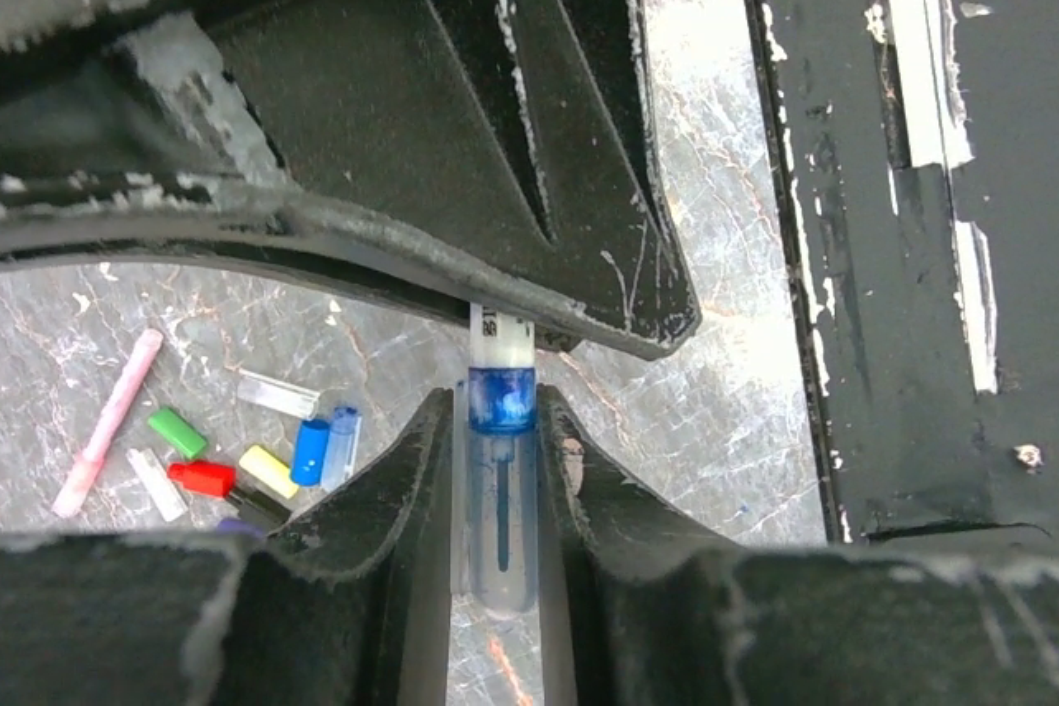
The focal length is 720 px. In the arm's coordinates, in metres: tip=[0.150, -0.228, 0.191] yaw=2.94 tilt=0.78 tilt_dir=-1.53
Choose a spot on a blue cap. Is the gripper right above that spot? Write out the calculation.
Blue cap: at (310, 441)
Where the gripper would land: (591, 302)
Offset right in the picture ≈ -0.135 m
Offset up in the picture ≈ -0.069 m
Picture right, in the arm's axes = (cos(yaw), sin(yaw)) = (cos(2.94), sin(2.94)) = (-0.980, 0.200)
Picture up, in the arm's axes = (-sin(yaw), cos(yaw)) = (-0.200, -0.980)
Move = offset right × picture right + offset up × picture up = -0.135 × (-0.980, 0.200) + (-0.069) × (-0.200, -0.980) = (0.146, 0.041) m
New position = tip + move = (0.150, -0.228) + (0.146, 0.041) = (0.296, -0.187) m
Distance to move = √(0.146² + 0.041²) = 0.152 m
Lined up (within 0.02 m)? 0.152 ≥ 0.02, so no
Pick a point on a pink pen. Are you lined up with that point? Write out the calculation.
Pink pen: at (83, 475)
Where the gripper would land: (591, 302)
Offset right in the picture ≈ -0.275 m
Offset up in the picture ≈ -0.100 m
Picture right, in the arm's axes = (cos(yaw), sin(yaw)) = (cos(2.94), sin(2.94)) = (-0.980, 0.200)
Picture up, in the arm's axes = (-sin(yaw), cos(yaw)) = (-0.200, -0.980)
Move = offset right × picture right + offset up × picture up = -0.275 × (-0.980, 0.200) + (-0.100) × (-0.200, -0.980) = (0.290, 0.043) m
New position = tip + move = (0.150, -0.228) + (0.290, 0.043) = (0.440, -0.185) m
Distance to move = √(0.290² + 0.043²) = 0.293 m
Lined up (within 0.02 m)? 0.293 ≥ 0.02, so no
